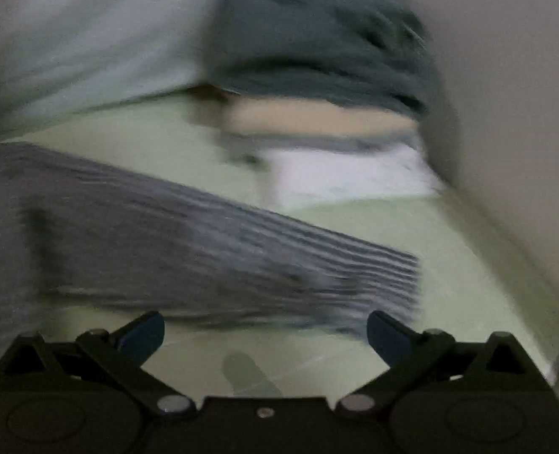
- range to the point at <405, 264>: 9.6 in
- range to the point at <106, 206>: 10.0 in
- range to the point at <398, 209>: 13.0 in
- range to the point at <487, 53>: 11.1 in
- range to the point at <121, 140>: 14.8 in
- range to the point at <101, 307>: 7.7 in
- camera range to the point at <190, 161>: 13.7 in
